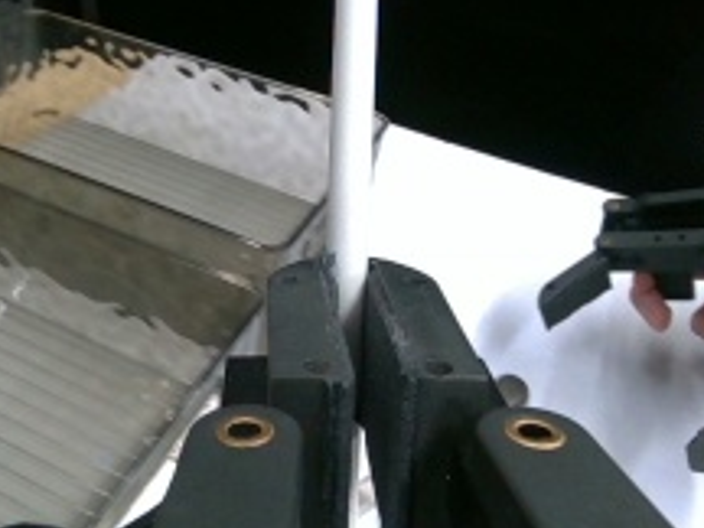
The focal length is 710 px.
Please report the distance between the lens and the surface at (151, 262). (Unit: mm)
It's 299 millimeters away.
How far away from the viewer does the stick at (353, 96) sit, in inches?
I'd estimate 4.7 inches.
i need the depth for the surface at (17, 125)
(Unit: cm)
It's 47.9 centimeters away.
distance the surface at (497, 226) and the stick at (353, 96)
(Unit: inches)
That's roughly 15.0 inches.
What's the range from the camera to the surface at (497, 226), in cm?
Roughly 48.8 centimeters.
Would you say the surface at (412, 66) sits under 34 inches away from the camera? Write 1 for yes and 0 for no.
0
